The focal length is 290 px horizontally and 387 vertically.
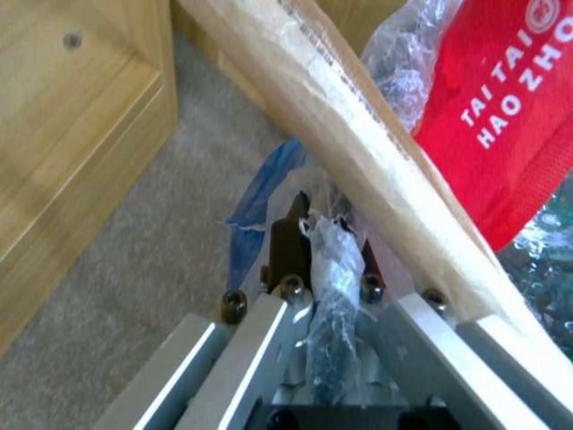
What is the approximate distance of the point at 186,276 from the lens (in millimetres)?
310

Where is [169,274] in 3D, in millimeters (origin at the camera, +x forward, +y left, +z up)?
(306, 123, -45)

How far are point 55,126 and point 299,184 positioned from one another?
217 millimetres

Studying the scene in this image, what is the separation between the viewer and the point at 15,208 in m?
0.210

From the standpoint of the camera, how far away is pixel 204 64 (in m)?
0.386

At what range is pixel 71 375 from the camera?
10.34 inches

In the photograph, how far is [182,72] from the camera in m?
0.374

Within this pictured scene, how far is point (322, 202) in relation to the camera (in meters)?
0.124

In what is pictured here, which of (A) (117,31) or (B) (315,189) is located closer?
(B) (315,189)

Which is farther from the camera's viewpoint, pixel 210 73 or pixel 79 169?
pixel 210 73

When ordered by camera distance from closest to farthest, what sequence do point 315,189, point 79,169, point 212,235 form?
1. point 315,189
2. point 79,169
3. point 212,235

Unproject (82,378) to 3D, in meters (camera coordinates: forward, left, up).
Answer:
(0.264, 0.187, -0.111)

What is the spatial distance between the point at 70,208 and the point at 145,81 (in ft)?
0.341

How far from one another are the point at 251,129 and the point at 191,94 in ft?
0.271

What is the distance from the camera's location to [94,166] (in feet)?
0.795

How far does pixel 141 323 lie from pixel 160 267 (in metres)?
0.045

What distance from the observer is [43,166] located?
0.729ft

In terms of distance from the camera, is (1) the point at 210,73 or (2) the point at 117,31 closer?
(2) the point at 117,31

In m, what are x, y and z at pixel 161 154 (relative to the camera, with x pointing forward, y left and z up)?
(0.336, 0.144, 0.055)

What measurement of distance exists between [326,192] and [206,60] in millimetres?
328

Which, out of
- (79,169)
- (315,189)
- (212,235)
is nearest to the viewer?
(315,189)

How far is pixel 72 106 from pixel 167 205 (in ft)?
0.368

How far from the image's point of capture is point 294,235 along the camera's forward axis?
0.121 m
